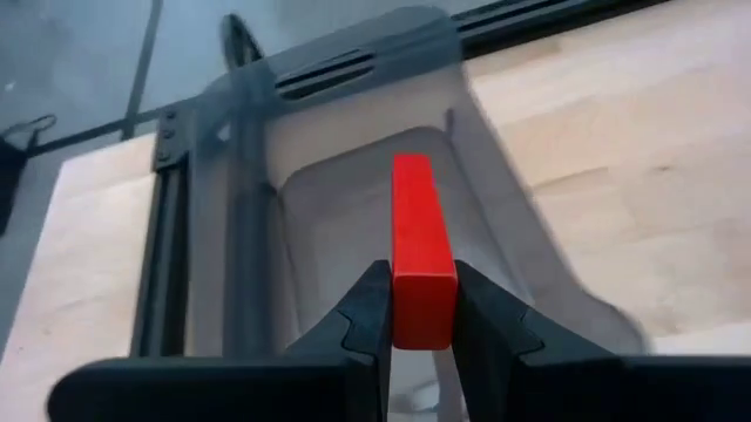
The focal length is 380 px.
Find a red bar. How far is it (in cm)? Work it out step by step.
Location: (424, 259)
Endpoints: (393, 252), (451, 252)
Size in pixels = 451 - 393 = 58 px
True size ~ 1.4 cm
Distance = focal length * true size / size in pixels = 380 * 1.4 / 58 = 9.2 cm
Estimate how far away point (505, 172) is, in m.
0.230
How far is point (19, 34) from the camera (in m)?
2.299
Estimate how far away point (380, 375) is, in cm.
6.8
